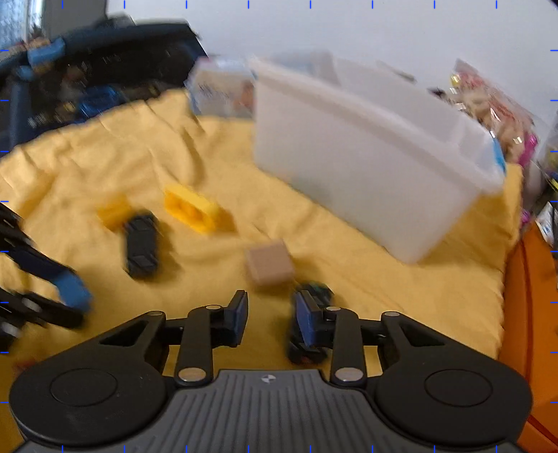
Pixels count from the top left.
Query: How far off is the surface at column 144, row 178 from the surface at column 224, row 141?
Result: 132 mm
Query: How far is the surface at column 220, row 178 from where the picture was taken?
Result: 301 mm
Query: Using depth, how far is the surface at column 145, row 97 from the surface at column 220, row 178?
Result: 738 mm
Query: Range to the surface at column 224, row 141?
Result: 352 mm
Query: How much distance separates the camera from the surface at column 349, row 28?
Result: 597 mm
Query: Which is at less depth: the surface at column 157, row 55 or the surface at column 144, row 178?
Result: the surface at column 144, row 178
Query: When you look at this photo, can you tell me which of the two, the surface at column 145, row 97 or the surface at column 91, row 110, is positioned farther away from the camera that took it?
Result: the surface at column 145, row 97
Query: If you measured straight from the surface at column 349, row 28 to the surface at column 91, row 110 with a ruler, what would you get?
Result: 839 mm
